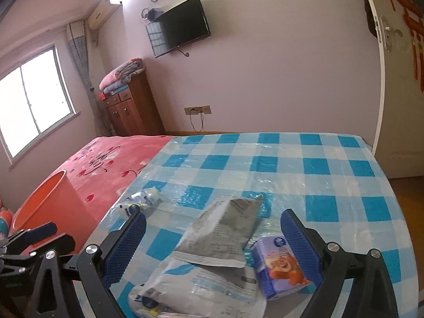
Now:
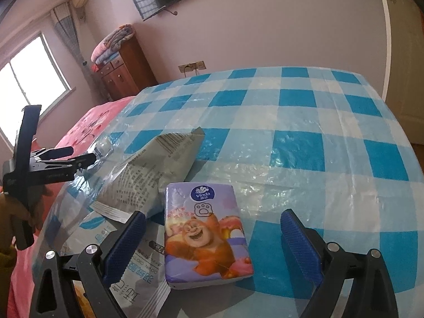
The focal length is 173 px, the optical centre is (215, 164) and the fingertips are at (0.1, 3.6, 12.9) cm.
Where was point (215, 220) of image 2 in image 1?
[290, 256]
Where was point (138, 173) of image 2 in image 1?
[226, 230]
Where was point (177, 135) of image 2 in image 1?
[246, 200]
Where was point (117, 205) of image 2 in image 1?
[211, 254]
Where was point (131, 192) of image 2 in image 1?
[230, 245]
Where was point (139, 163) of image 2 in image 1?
[224, 222]
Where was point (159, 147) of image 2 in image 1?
[234, 209]
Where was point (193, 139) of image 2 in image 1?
[257, 203]
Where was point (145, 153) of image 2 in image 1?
[227, 214]
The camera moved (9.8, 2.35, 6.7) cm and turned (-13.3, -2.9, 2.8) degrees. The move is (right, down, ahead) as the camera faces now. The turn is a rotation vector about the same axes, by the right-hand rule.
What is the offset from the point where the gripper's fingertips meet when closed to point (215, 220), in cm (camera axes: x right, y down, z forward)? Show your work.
In image 1: (290, 256)
Lens distortion: too large to triangulate
Depth by eye ~ 10.9 cm
Right of the camera ~ 0.0 cm
Down from the camera ~ 3.7 cm
From the fingertips = (right, down, depth) - fingertips = (0.0, 3.7, 10.9) - (0.1, 3.6, 12.9) = (-0.1, 0.1, -2.0) cm
Between the fingers? yes
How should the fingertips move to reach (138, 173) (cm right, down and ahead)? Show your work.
In image 1: (226, 230)
Lens distortion: too large to triangulate
Depth by eye ~ 14.5 cm
Right of the camera ~ -7.0 cm
Down from the camera ~ 0.8 cm
From the fingertips = (right, down, depth) - fingertips = (-7.0, 0.8, 14.5) - (0.1, 3.6, 12.9) = (-7.1, -2.8, 1.6) cm
Between the fingers? no
